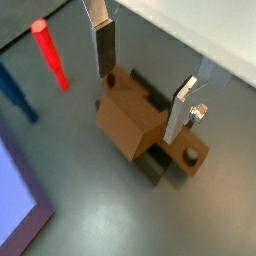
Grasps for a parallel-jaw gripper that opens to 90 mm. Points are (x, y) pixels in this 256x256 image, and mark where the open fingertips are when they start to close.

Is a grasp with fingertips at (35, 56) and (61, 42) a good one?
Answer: Yes

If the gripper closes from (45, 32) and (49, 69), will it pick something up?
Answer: Yes

